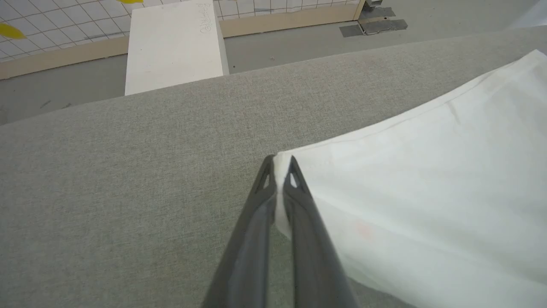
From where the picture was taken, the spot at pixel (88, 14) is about 559 millimeters away.
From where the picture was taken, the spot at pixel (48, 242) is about 150 millimeters away.
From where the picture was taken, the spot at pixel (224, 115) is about 189 millimeters away.
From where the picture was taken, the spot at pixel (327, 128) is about 178 millimeters away.
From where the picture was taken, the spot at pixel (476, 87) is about 196 millimeters away.
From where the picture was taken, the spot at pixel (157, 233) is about 150 millimeters away.
